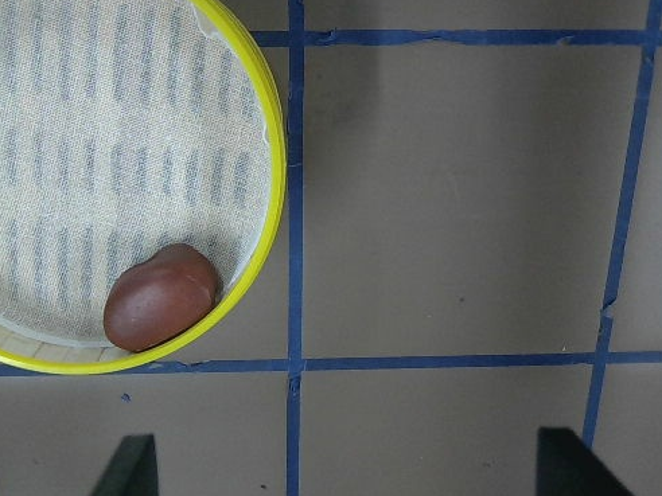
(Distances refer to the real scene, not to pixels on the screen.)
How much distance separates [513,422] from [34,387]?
0.371 metres

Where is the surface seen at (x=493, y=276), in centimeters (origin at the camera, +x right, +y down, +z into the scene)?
(11.8, 2.0, 46.7)

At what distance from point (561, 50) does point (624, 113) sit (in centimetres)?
6.4

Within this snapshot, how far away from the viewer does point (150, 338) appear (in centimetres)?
33.5

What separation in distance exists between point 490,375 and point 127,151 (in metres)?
0.321

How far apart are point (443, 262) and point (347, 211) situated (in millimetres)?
81

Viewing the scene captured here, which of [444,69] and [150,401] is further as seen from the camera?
[150,401]

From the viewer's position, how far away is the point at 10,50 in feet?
1.013

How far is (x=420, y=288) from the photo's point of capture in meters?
0.465

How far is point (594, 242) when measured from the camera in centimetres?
46.5

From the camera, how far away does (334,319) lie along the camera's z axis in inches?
18.40

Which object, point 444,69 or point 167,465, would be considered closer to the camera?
point 444,69

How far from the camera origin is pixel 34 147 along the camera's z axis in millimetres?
326

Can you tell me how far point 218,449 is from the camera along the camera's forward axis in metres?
0.496

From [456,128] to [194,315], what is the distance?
0.218m

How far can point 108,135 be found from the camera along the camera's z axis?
1.073 ft

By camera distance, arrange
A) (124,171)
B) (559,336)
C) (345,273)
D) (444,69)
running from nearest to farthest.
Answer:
1. (124,171)
2. (444,69)
3. (345,273)
4. (559,336)

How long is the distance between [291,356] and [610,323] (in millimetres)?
242

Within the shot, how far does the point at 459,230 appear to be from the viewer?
45.3 cm

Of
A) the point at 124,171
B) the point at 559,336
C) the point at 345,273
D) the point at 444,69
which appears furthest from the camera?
the point at 559,336

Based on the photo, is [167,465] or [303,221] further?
[167,465]

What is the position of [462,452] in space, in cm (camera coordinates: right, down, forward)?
(10.4, 16.3, 51.5)

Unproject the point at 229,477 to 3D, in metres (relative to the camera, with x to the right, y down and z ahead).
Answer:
(-0.081, 0.184, 0.505)
